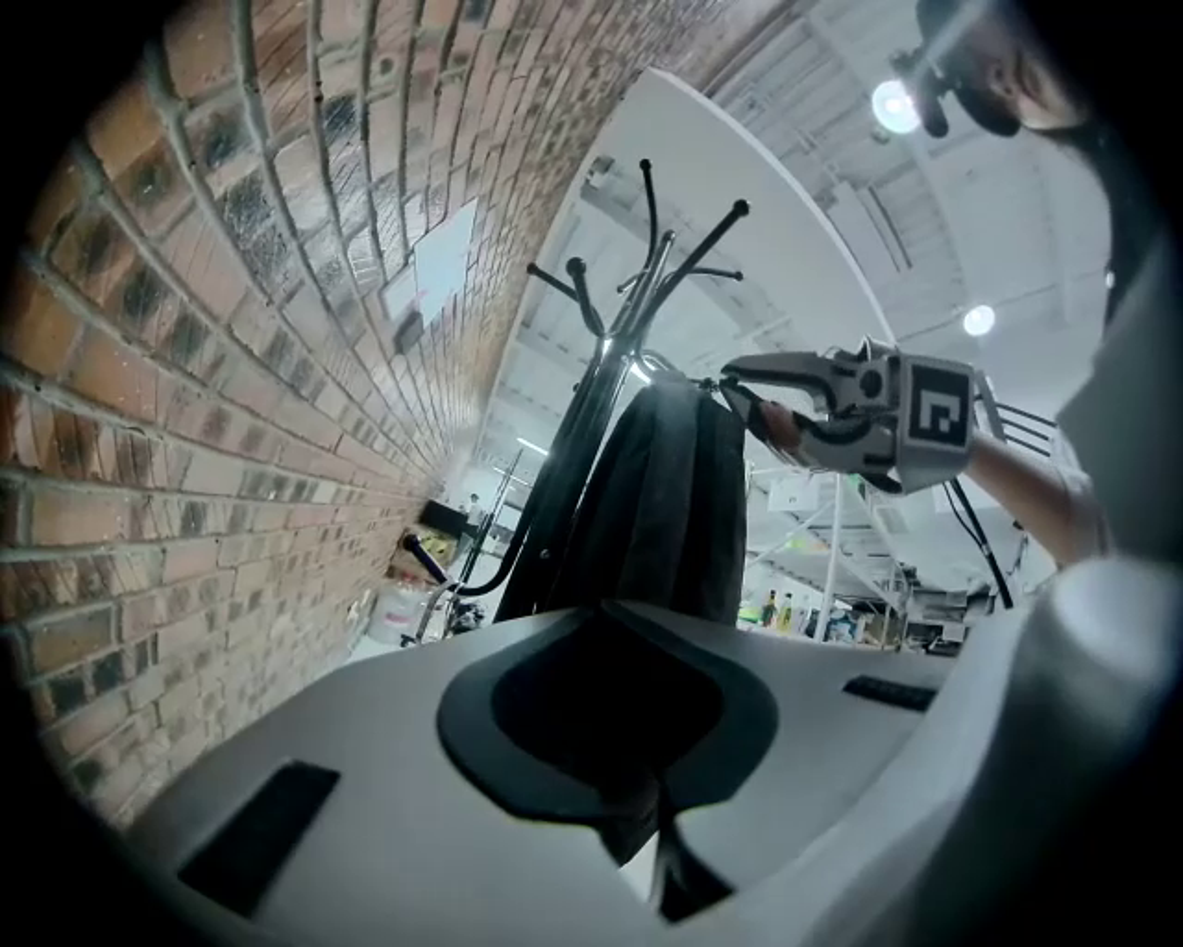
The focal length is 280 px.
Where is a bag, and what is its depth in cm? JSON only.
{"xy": [649, 489], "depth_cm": 17.4}
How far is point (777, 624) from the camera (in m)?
1.138
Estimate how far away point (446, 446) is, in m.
1.882
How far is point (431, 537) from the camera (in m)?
1.798
